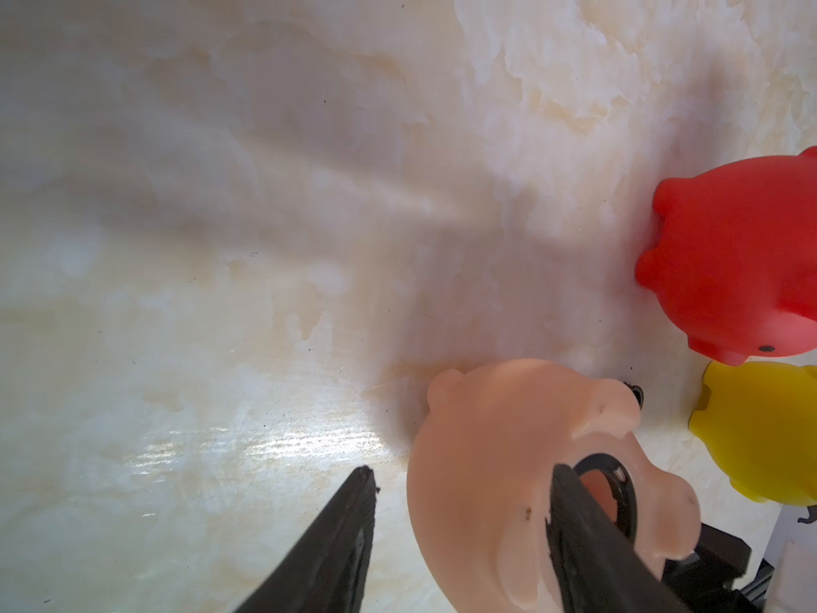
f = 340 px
Question: After mirroring the image left-to-right, is the yellow piggy bank @ (776,422) on the left or right side?
Answer: left

Question: Sliding a ruler held flat across the picture from its bottom edge upward, which of the yellow piggy bank @ (776,422) or the red piggy bank @ (759,264) does the ruler reach first?
Answer: the yellow piggy bank

Question: If you cut the photo in half but wanted to keep the red piggy bank @ (759,264), which half would you keep, right or left?
Answer: right

